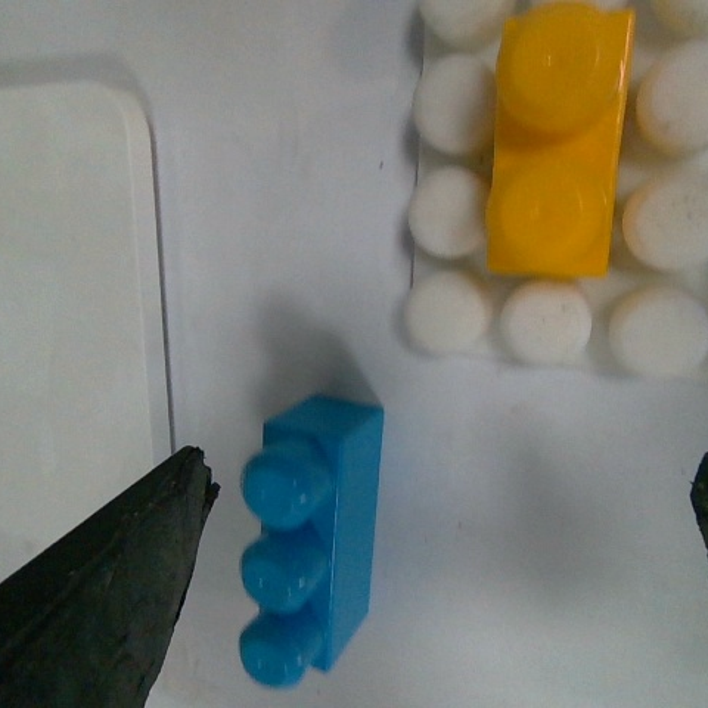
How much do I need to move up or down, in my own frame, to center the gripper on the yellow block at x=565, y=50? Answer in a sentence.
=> In the wrist view, the vertical jog that puts the tool tip in line with the yellow block is 0.062 m up.
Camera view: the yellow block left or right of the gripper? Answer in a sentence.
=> Relative to my fingers, the yellow block is on my right.
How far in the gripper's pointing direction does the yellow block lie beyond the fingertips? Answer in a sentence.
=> The remaining forward travel before the fingers are even with the yellow block is 0.063 m.
